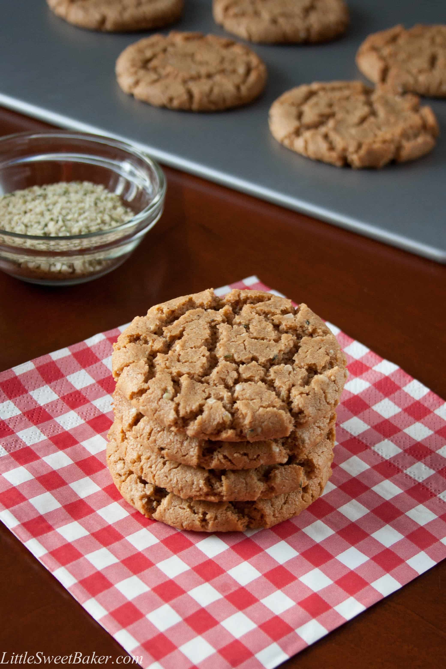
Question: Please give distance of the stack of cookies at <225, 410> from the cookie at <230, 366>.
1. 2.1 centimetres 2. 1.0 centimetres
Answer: 1

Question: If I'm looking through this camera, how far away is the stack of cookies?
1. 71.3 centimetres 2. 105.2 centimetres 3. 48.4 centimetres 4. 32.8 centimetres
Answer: 4

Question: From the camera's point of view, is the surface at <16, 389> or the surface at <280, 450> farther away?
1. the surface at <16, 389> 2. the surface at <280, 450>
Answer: 1

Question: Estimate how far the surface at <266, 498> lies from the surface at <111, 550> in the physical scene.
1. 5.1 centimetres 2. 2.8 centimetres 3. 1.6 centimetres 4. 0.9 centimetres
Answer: 1

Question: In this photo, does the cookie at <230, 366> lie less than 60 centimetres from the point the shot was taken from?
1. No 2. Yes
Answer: 2

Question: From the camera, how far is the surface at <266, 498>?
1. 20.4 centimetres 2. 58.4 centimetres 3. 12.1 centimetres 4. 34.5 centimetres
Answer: 4

